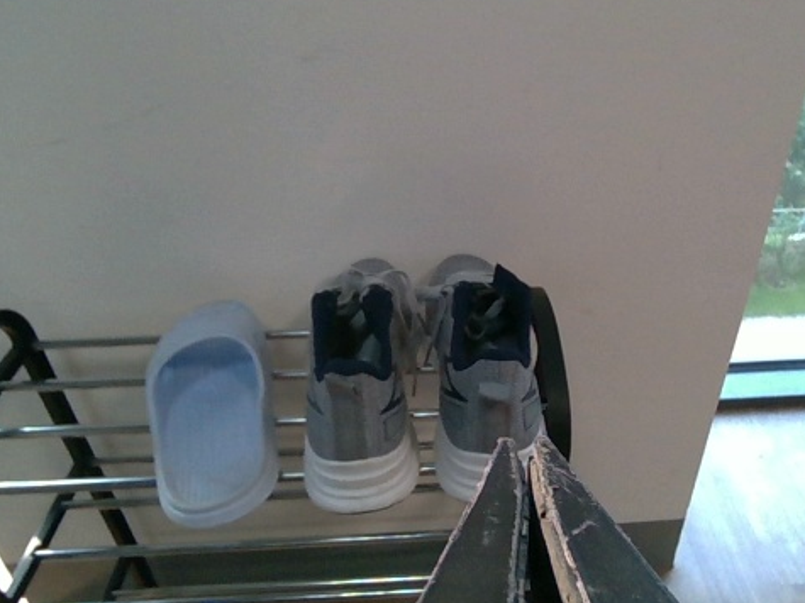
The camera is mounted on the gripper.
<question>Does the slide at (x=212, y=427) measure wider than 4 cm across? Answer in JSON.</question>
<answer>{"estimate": true}</answer>
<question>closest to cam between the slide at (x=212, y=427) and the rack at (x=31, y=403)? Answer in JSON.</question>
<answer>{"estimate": "slide"}</answer>
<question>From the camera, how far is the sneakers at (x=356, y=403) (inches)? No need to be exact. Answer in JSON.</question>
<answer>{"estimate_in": 17}</answer>
